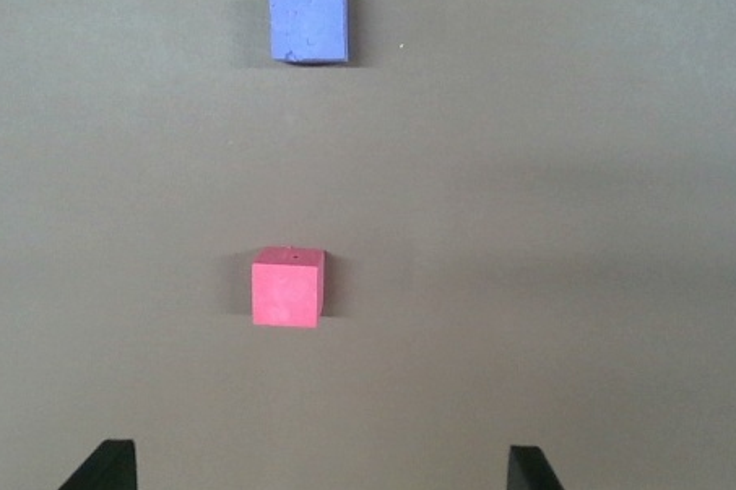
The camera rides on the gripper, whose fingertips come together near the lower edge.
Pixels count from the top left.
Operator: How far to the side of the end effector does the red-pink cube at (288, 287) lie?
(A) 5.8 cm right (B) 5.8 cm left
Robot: (B) 5.8 cm left
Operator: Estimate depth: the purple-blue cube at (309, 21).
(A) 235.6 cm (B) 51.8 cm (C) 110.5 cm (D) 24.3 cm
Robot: (B) 51.8 cm
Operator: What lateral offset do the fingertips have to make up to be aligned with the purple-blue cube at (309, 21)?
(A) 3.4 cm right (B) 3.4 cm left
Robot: (B) 3.4 cm left
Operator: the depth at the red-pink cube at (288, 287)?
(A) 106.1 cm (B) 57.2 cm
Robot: (B) 57.2 cm
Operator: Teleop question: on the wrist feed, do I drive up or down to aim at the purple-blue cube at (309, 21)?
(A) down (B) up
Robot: (B) up
